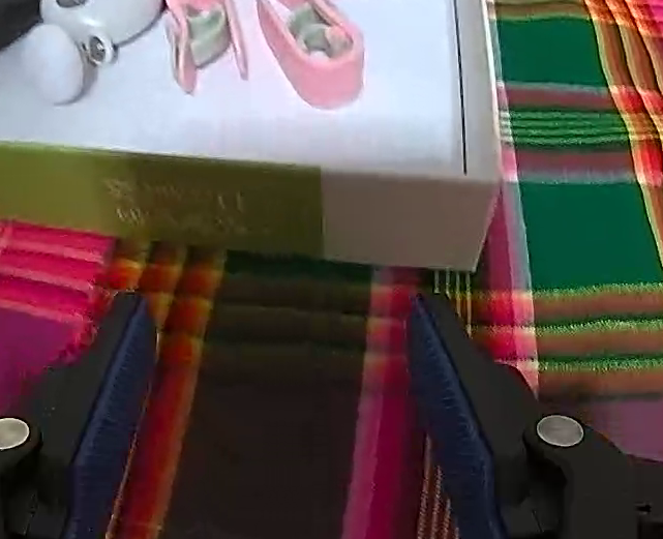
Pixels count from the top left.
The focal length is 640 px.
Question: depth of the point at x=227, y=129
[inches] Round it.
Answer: 7 inches

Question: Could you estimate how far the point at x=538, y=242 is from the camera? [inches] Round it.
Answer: 6 inches

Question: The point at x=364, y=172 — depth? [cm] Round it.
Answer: 13 centimeters

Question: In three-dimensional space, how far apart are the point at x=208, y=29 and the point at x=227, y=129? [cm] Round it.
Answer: 4 centimeters

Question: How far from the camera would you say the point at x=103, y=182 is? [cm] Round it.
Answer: 14 centimeters

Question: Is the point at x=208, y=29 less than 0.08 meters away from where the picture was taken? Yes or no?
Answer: No

